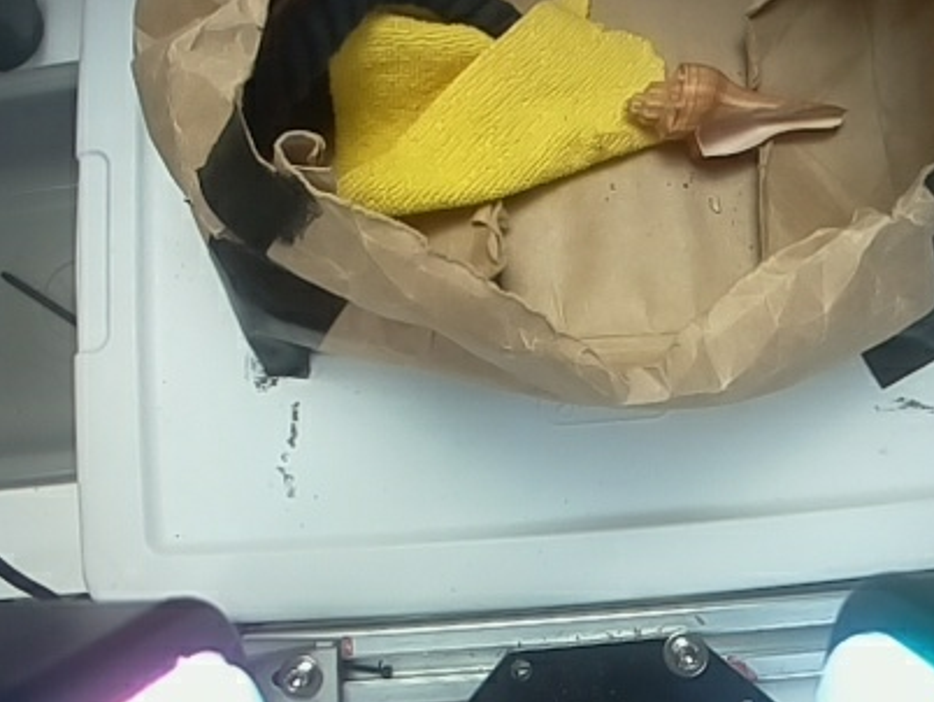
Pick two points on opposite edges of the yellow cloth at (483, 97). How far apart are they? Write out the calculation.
Actual size ≈ 12.9 cm
Endpoints: (337, 127), (661, 62)
Size in the image = √((661 − 337)² + (127 − 62)²) = 330 px
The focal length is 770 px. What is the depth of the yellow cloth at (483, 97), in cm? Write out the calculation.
Depth = focal length × actual size ÷ size in the image = 770 × 12.9 ÷ 330 = 30.1 cm
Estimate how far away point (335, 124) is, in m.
0.299
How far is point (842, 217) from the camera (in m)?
0.295
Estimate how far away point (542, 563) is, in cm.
29.1
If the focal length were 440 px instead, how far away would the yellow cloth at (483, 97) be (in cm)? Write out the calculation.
Depth = focal length × actual size ÷ size in the image = 440 × 12.9 ÷ 330 = 17.2 cm
